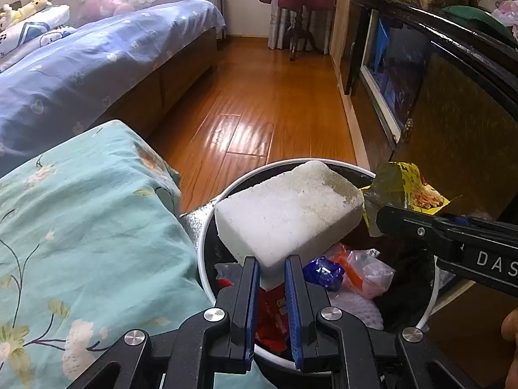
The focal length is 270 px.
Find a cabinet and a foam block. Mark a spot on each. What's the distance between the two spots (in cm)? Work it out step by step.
Cabinet: pixel (464, 135), depth: about 34.9 cm
Foam block: pixel (289, 212), depth: about 15.2 cm
Gap in the image plane: about 32.0 cm
Depth gap = 34.9 - 15.2 = 19.7 cm
Total distance = sqrt(gap in the image plane^2 + depth gap^2) = sqrt(32.0^2 + 19.7^2) = 37.6 cm
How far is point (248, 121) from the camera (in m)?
1.23
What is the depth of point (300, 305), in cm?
8.7
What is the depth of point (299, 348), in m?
0.07
